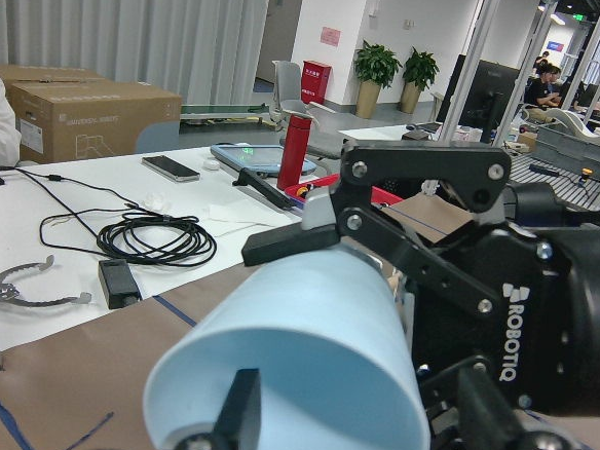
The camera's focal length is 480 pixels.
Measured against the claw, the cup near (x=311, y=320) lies left.
